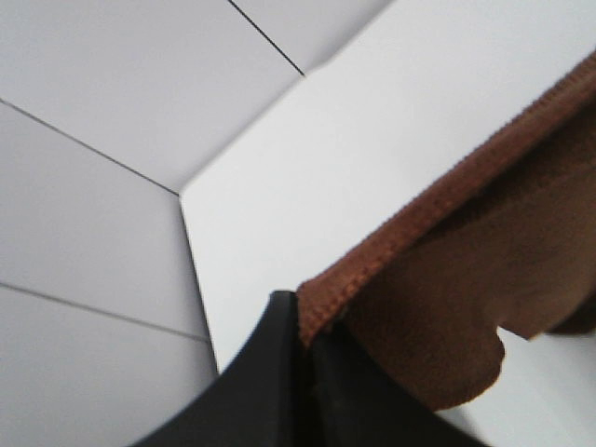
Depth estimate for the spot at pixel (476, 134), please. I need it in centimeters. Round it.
64

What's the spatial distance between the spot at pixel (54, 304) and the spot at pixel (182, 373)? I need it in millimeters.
216

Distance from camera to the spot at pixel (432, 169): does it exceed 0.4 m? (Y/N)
Y

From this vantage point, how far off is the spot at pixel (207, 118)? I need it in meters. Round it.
0.98

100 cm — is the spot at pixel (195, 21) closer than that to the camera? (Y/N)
Y

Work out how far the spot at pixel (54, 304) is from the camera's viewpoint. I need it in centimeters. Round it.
60

